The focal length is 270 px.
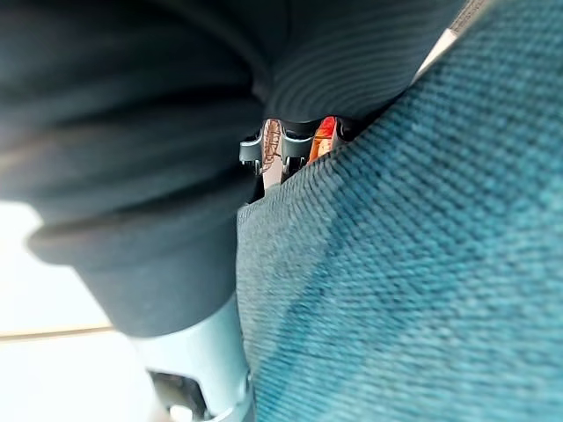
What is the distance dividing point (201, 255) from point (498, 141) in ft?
0.253

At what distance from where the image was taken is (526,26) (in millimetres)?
61

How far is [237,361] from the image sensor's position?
0.282 ft

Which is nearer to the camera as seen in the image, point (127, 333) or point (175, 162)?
point (175, 162)

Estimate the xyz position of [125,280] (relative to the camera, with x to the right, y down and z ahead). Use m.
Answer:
(-0.034, 0.013, 0.061)

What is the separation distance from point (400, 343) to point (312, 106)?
7.4 centimetres

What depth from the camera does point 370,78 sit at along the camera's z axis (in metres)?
0.072

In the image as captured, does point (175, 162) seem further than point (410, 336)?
No

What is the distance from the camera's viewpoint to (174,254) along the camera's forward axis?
0.202 feet

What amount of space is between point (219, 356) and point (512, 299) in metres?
0.074

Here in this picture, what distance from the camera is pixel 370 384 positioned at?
88 millimetres

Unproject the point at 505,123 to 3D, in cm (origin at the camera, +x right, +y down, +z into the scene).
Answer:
(5.5, -2.4, 6.3)

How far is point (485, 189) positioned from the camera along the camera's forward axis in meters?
0.065

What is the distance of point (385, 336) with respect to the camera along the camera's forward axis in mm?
85

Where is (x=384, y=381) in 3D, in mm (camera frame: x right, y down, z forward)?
(35, 50, 85)

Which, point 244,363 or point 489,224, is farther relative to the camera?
point 244,363

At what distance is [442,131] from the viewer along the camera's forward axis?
75mm

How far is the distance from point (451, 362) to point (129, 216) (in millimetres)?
83

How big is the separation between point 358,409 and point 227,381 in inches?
1.81

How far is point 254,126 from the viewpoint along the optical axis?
61 mm

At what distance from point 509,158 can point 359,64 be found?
0.042 meters
